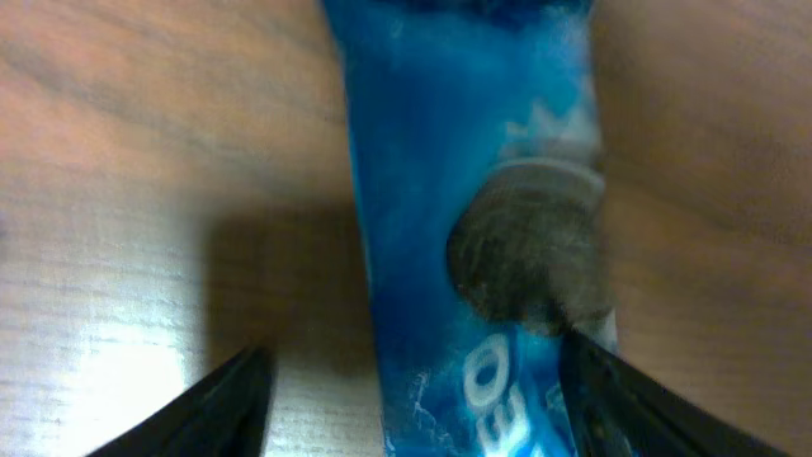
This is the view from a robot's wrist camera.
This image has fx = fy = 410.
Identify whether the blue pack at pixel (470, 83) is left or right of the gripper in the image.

right

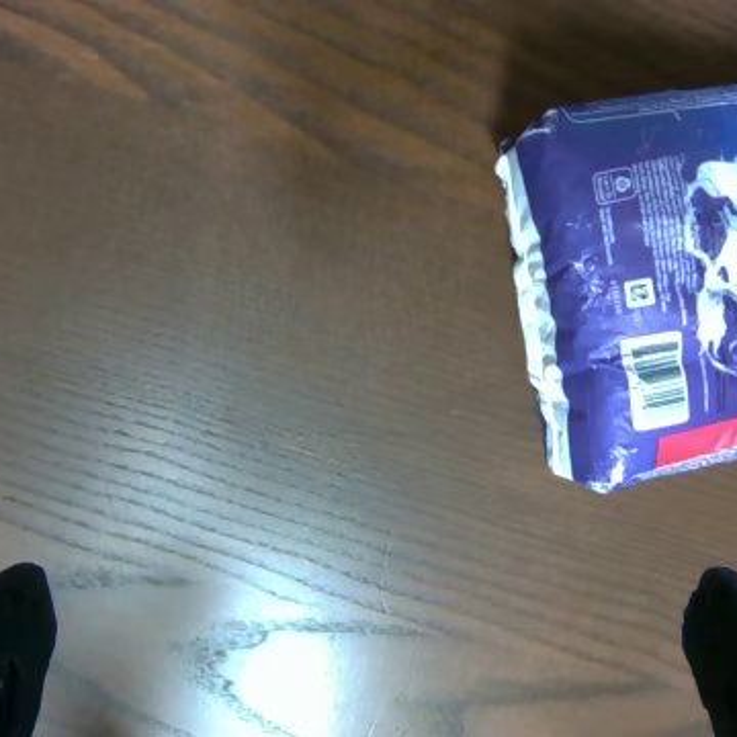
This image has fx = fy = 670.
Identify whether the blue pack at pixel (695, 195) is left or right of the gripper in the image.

right

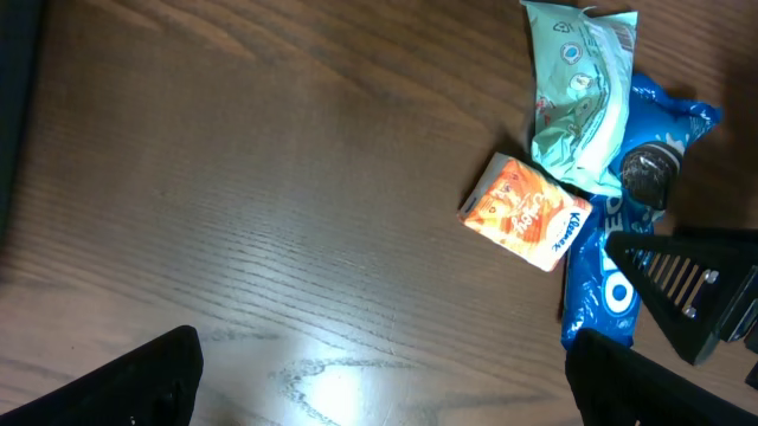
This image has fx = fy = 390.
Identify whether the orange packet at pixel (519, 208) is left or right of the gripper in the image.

right

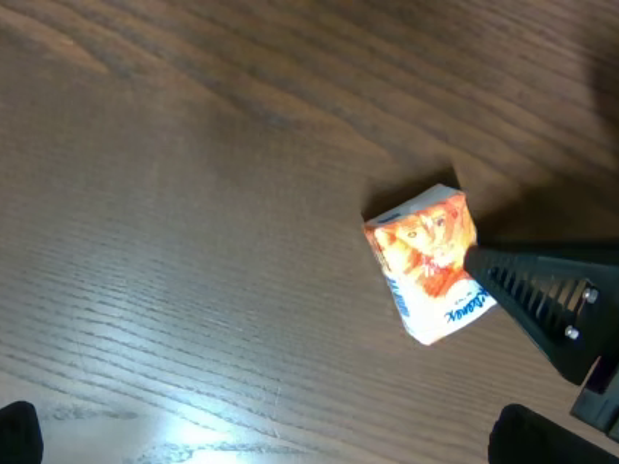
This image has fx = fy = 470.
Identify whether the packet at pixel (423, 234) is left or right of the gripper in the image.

right

